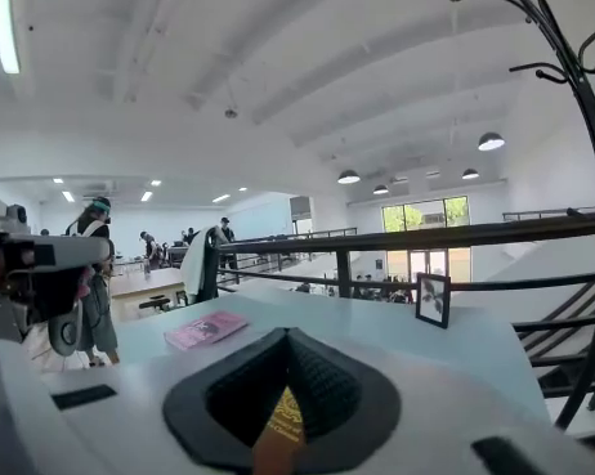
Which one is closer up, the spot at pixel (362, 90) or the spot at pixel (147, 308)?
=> spot at pixel (147, 308)
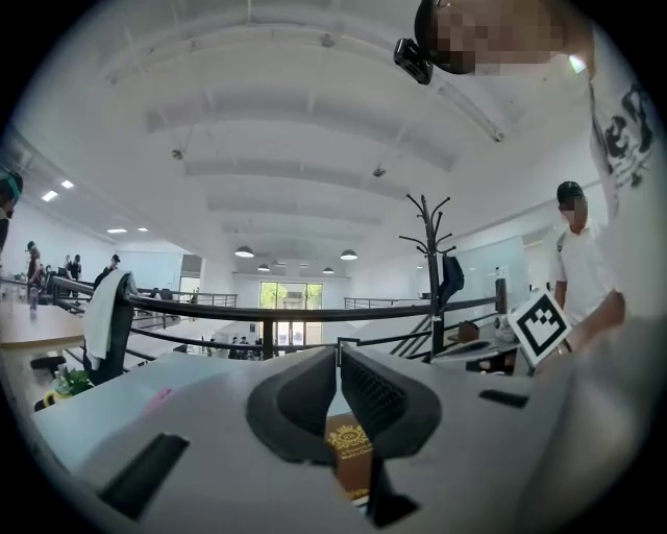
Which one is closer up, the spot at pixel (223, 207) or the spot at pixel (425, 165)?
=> spot at pixel (425, 165)
